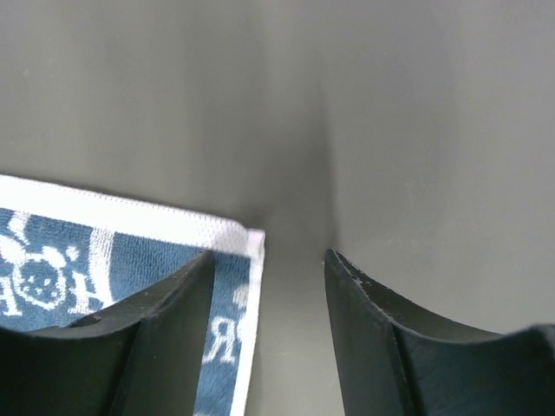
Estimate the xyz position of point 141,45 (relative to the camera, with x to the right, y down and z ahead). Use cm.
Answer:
(-5.4, -6.6, 13.4)

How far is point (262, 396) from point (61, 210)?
132 millimetres

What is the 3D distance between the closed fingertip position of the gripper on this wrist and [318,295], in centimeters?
3.0

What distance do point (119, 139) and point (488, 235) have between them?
163 mm

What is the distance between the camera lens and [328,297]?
0.141m

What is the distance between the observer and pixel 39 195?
0.495ft

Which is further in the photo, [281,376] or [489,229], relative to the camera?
[281,376]

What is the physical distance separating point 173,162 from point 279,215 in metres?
0.051

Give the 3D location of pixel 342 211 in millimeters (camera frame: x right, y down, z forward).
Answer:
(28, 0, 146)

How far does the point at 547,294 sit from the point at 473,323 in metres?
0.034

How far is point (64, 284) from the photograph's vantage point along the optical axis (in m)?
0.163

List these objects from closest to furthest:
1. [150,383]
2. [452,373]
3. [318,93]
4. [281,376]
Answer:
[452,373] → [150,383] → [318,93] → [281,376]

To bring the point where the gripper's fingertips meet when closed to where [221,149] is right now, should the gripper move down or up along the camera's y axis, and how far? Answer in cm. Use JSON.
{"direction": "up", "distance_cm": 4.6}

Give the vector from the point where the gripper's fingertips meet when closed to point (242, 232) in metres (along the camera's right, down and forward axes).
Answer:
(-0.012, -0.011, 0.001)

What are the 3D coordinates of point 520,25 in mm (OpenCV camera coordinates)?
(90, -68, 124)

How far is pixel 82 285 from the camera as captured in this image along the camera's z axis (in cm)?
16.2

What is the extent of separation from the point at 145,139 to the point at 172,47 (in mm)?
39

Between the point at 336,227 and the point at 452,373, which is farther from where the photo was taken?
the point at 336,227

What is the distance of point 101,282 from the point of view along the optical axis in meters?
0.160

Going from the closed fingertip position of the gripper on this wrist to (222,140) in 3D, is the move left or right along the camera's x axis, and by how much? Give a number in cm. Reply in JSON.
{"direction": "left", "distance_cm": 1.9}

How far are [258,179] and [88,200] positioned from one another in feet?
0.251

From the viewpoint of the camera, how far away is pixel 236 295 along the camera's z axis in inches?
6.16

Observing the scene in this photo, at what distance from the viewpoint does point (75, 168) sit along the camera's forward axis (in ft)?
0.488

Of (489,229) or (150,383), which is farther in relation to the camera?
(489,229)

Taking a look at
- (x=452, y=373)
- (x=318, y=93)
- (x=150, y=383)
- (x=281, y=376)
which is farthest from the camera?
(x=281, y=376)

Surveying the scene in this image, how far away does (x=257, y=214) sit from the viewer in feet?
0.487

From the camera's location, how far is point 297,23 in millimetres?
129
